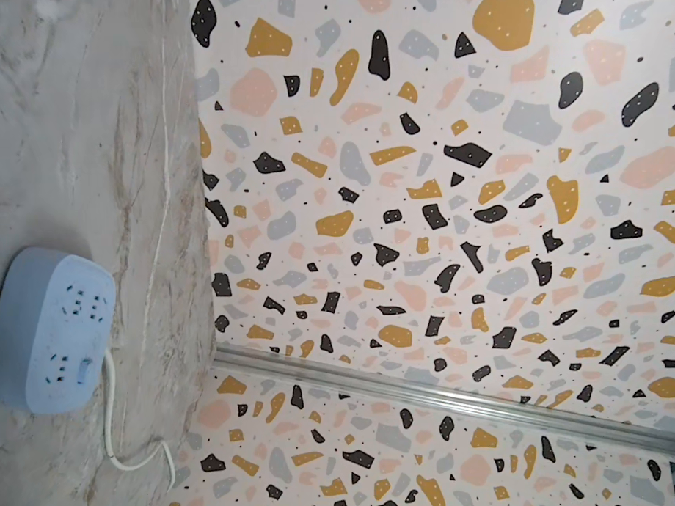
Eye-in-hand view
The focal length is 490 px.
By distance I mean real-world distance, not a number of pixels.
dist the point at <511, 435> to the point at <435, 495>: 21.5 cm.
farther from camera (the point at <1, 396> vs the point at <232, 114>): The point at <232, 114>.
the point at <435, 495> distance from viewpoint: 86.0 cm.
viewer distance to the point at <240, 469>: 81.8 cm.
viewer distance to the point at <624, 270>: 74.6 cm.
